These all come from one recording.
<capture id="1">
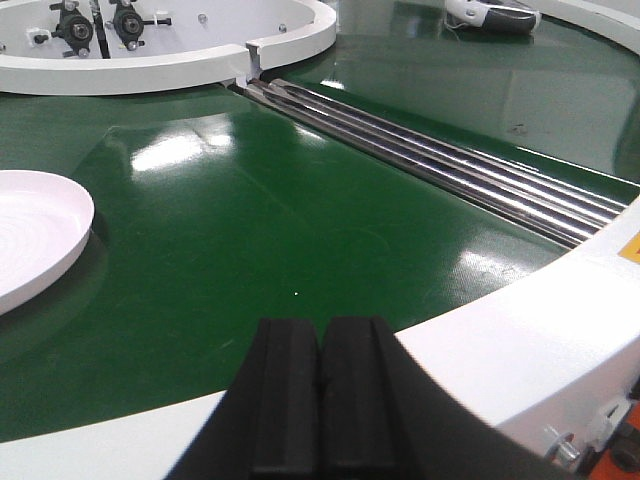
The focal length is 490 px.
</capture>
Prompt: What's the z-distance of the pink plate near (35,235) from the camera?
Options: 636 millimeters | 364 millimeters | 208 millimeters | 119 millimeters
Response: 364 millimeters

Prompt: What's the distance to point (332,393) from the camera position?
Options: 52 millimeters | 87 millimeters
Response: 87 millimeters

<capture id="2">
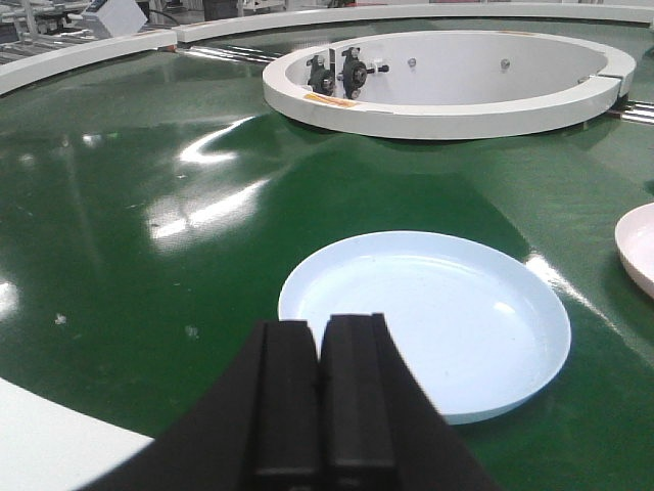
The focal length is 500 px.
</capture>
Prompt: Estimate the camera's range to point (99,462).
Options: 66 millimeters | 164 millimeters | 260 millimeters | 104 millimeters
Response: 260 millimeters

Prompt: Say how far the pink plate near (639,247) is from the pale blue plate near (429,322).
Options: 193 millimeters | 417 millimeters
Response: 193 millimeters

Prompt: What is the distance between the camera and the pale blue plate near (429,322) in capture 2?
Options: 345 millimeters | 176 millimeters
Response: 345 millimeters

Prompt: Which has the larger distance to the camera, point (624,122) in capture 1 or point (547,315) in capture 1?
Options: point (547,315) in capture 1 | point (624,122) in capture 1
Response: point (624,122) in capture 1

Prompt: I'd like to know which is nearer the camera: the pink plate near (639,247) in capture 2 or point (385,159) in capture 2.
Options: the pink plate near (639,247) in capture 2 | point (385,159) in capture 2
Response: the pink plate near (639,247) in capture 2

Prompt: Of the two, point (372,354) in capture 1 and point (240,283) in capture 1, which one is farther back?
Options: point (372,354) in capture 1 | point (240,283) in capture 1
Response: point (240,283) in capture 1

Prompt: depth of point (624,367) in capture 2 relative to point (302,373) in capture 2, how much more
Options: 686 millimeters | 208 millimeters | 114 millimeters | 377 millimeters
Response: 208 millimeters

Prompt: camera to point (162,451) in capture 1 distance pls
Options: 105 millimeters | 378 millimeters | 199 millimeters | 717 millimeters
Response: 199 millimeters

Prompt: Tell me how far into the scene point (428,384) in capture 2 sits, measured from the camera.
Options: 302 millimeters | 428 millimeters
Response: 302 millimeters

